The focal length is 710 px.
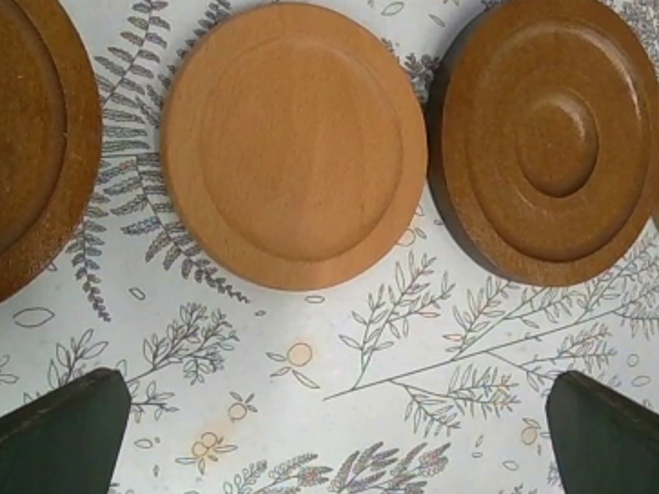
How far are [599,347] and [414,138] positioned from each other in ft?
0.413

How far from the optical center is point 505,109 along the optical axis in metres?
0.256

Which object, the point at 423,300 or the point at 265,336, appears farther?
the point at 423,300

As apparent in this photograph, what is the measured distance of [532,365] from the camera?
27.7 cm

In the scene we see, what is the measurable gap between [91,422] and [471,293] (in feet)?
0.544

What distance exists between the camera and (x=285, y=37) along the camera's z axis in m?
0.224

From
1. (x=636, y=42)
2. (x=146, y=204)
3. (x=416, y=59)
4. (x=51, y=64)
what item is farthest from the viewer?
(x=636, y=42)

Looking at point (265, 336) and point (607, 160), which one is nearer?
point (265, 336)

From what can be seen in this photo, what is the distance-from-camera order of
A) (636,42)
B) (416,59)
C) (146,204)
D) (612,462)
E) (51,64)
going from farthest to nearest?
(636,42) → (416,59) → (146,204) → (51,64) → (612,462)

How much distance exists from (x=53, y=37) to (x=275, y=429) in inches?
5.29

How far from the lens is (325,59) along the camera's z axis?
230 millimetres

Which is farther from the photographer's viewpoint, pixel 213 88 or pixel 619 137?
pixel 619 137

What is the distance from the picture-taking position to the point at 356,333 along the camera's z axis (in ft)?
0.800

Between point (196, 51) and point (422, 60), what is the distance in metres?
0.082

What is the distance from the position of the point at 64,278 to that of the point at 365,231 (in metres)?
0.095

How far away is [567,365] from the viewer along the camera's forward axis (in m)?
0.285

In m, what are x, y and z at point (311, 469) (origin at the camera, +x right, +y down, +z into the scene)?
(-0.006, 0.077, 0.238)

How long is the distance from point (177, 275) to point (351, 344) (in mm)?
65

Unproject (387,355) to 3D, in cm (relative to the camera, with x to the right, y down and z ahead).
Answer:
(2.1, 3.9, 24.9)

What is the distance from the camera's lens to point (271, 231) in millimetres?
223

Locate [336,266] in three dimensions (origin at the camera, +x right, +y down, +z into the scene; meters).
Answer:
(0.002, 0.006, 0.232)

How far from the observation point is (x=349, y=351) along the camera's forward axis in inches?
9.57

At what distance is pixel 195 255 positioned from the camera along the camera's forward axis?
22.0cm
